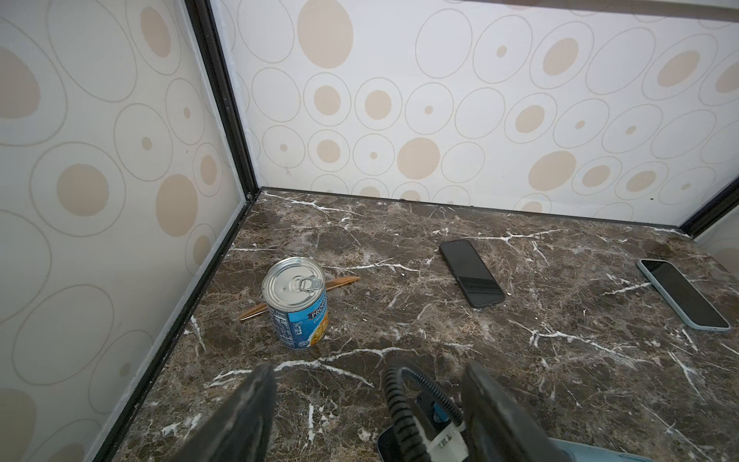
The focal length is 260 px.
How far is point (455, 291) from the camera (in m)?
0.50
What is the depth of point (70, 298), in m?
0.30
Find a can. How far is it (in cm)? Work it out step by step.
Position in the image: (293, 284)
Endpoints: (291, 257), (298, 349)
Size in pixels = sqrt((298 - 291)^2 + (349 - 257)^2) = 92 px
Actual size: about 13.0 cm
Distance from the camera = focal length * actual size / size in pixels = 260 * 13.0 / 92 = 36.7 cm
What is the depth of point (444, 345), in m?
0.42
